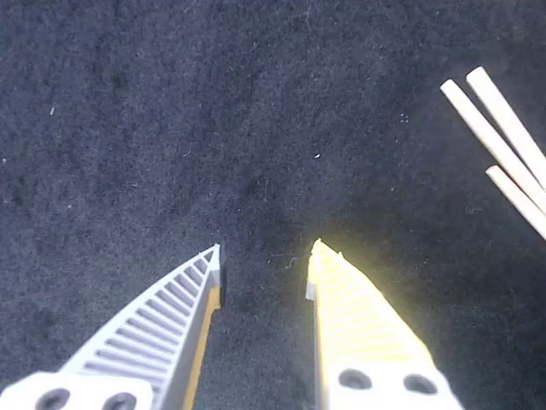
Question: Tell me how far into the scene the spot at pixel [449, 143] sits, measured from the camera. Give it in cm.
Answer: 14.6 cm.

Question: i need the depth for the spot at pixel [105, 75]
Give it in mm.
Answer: 145 mm.

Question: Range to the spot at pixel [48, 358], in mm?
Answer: 155 mm.

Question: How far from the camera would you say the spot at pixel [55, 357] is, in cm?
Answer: 15.5 cm.

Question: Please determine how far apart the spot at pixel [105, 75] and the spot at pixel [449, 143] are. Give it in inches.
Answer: 5.2 in.

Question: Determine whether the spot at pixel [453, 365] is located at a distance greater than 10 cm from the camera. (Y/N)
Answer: Y.

